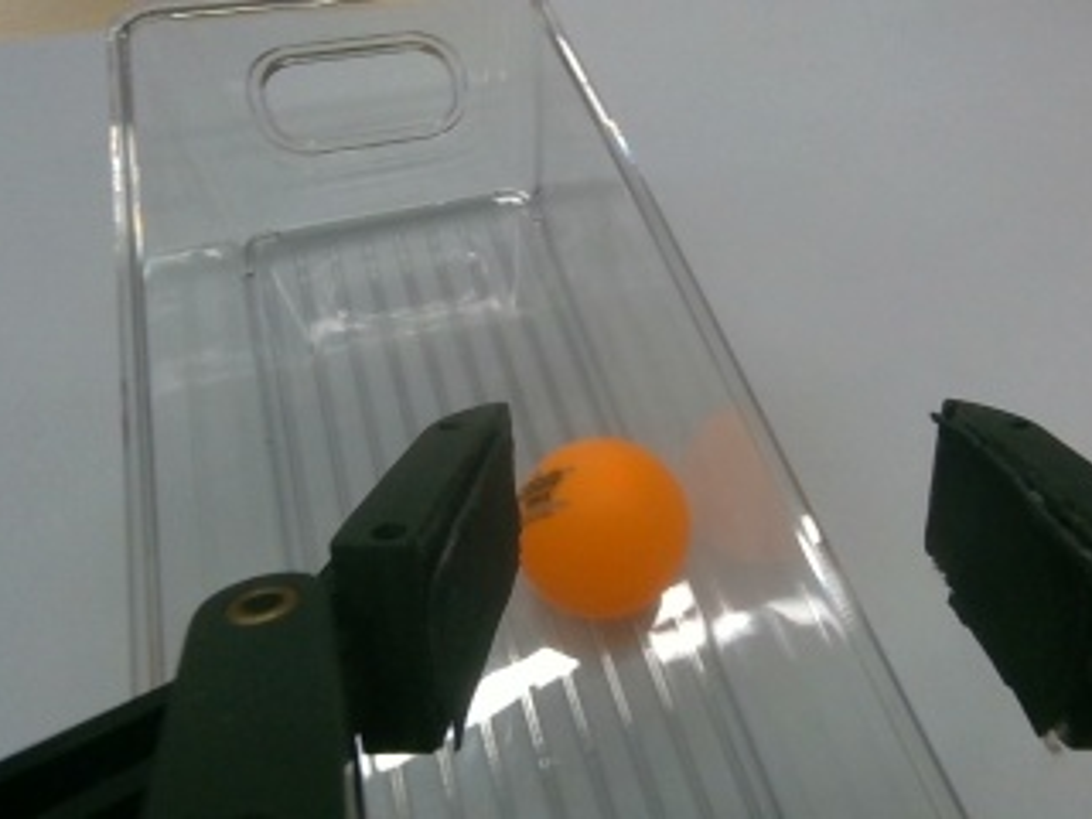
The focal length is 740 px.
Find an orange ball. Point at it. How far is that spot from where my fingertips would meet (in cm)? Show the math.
Where the fingertips would meet: pixel (715, 459), depth: about 11.4 cm
Orange ball: pixel (602, 523), depth: about 15.8 cm
Forward = object depth - fingertip depth = 15.8 - 11.4 = 4.4 cm
Right of the fingertips: about -2.0 cm
Down from the fingertips: about 1.7 cm
Total distance = sqrt(forward^2 + right^2 + down^2) = sqrt(4.4^2 + (-2.0)^2 + 1.7^2) = 5.1 cm
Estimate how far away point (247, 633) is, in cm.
6.1
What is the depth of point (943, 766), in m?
0.17
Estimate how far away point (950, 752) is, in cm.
17.7
